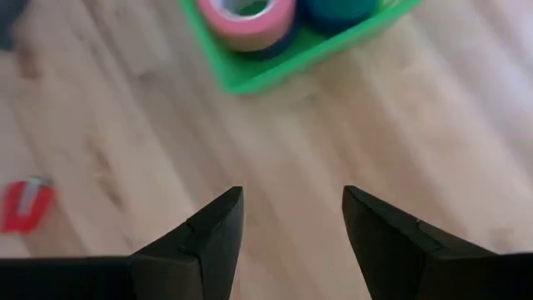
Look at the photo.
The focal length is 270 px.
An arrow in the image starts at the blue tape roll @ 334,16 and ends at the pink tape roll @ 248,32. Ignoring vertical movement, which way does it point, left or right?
Left.
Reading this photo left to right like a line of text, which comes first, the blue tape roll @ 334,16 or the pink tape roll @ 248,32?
The pink tape roll.
